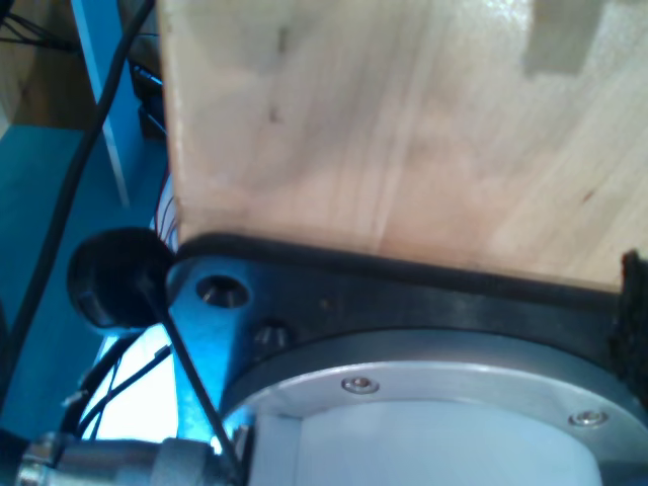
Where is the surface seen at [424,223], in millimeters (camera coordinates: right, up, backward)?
(21, 5, -125)

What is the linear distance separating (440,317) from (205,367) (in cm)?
6.3

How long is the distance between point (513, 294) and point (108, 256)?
0.09 m

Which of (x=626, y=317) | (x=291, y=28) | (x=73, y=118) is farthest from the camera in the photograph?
(x=73, y=118)

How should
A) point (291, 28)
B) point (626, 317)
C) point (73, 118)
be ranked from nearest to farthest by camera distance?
point (291, 28)
point (626, 317)
point (73, 118)

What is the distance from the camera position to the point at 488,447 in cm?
13.3

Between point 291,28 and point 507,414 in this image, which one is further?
point 507,414

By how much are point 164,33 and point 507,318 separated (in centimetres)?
9.0

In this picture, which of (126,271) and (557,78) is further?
(126,271)

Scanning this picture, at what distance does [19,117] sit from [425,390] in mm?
1198

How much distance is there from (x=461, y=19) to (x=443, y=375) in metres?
0.07

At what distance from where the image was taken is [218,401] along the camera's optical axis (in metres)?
0.16

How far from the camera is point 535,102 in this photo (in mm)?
103

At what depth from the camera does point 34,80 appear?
1.08 meters

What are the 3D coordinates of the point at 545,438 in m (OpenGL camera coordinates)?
(0.051, -0.043, -0.141)

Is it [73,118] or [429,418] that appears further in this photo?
[73,118]

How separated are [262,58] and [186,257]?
5.0 cm

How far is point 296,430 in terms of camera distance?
0.489ft

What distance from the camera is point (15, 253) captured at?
1045mm

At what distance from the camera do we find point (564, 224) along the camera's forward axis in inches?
4.83

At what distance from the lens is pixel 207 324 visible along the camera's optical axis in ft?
0.49

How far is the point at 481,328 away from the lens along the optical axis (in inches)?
5.33

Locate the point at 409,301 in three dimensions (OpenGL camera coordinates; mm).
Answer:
(19, -12, -135)
